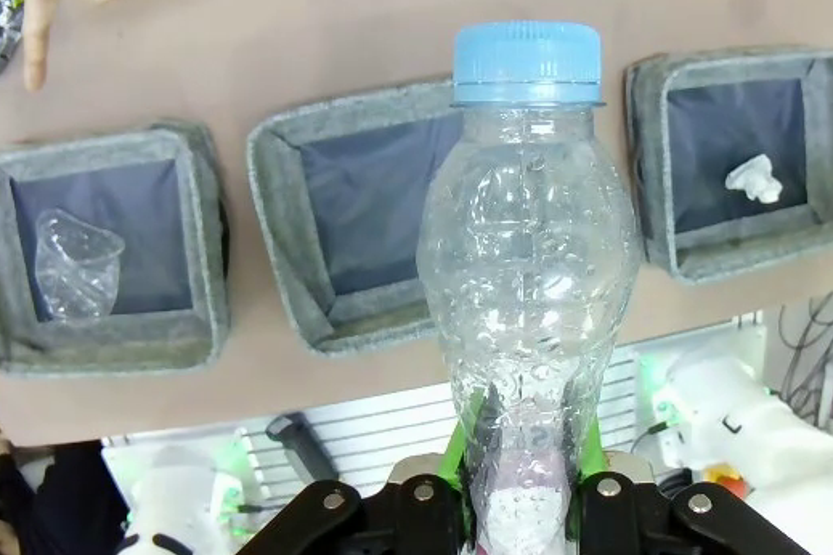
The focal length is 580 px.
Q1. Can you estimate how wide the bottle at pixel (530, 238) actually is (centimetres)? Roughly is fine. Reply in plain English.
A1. That'd be about 4cm.

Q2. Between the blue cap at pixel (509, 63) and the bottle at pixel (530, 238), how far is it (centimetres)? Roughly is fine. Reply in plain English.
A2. Just about 3cm.

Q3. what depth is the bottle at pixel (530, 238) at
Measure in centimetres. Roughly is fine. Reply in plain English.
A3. 10cm or so.

